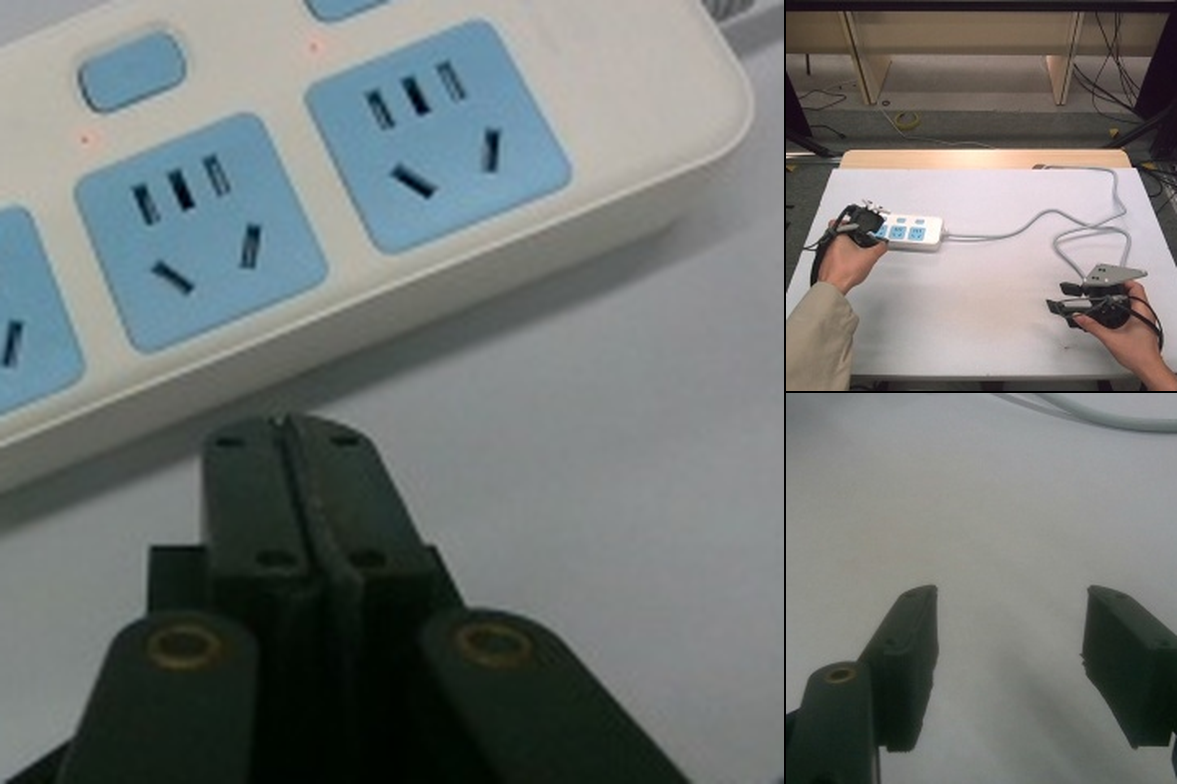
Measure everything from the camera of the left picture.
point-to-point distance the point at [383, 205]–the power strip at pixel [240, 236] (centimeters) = 2.4
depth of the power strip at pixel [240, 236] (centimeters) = 15.3
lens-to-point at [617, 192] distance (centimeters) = 16.1
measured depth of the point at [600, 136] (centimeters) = 16.3
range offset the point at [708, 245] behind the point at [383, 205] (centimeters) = 3.8
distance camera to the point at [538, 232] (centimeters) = 15.9
